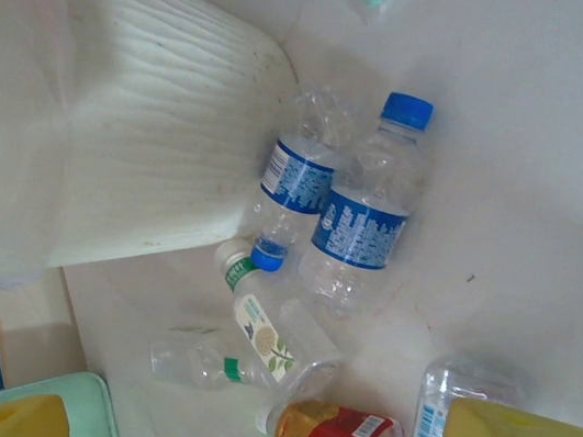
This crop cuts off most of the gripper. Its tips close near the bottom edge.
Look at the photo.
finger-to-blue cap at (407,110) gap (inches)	9.5
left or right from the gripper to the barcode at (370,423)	right
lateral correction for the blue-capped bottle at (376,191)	right
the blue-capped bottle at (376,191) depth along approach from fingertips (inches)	7.8
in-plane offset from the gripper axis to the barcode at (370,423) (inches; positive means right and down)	(3.3, 6.8)
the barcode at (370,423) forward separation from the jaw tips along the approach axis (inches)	6.3
